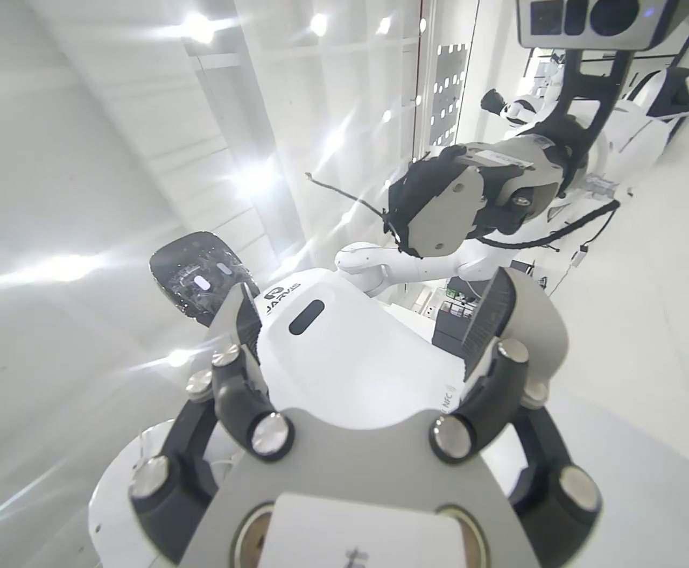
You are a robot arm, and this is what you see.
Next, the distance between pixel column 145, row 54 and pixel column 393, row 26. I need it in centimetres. Close to 490.5 cm.
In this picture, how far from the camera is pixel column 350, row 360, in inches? It's about 12.8 in away.
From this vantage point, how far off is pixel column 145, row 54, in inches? I'd say 115.2 in.
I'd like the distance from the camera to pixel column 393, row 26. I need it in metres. About 5.316 m.
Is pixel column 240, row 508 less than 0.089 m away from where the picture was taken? Yes
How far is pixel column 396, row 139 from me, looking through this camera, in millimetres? About 6514 mm.
